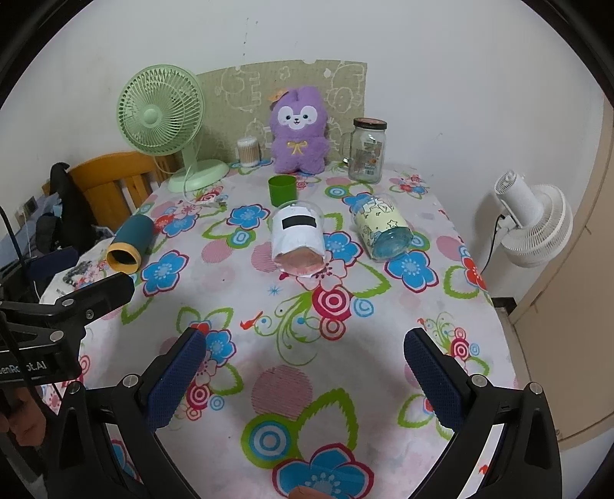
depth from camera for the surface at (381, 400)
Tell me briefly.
Roughly 0.187m from the viewpoint.

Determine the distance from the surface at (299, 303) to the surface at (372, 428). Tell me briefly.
I'd say 0.161m.

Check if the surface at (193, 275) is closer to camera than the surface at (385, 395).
no

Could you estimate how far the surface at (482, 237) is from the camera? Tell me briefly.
Somewhere near 0.711m.

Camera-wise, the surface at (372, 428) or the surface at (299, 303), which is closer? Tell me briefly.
The surface at (372, 428).

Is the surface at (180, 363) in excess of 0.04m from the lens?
yes

